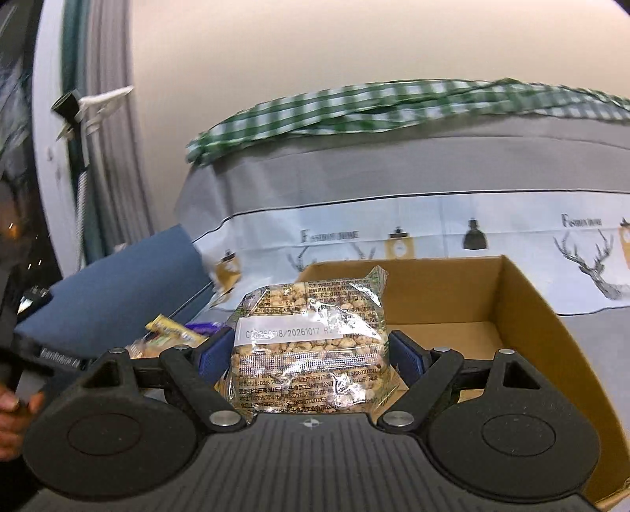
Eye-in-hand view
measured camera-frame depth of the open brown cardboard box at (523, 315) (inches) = 10.6
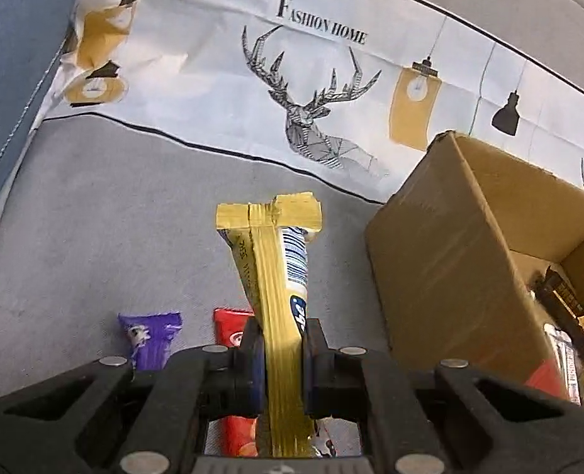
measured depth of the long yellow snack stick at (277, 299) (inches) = 5.3
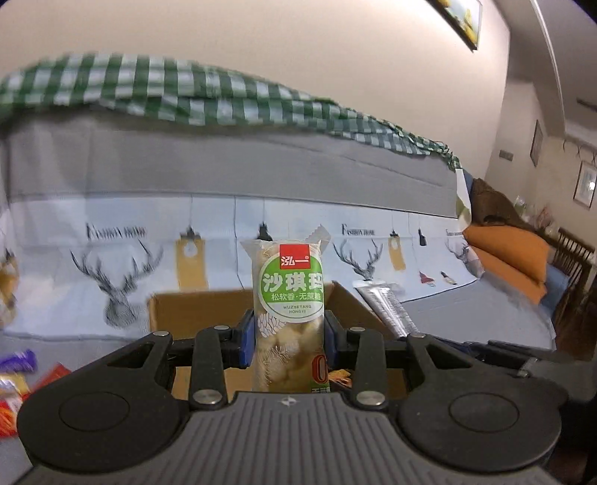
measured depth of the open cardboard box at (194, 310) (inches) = 12.9
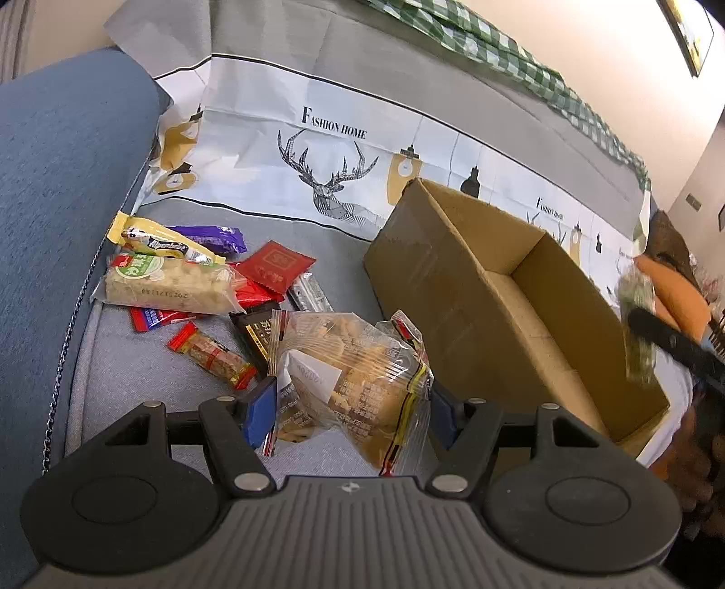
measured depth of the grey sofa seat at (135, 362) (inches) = 8.5
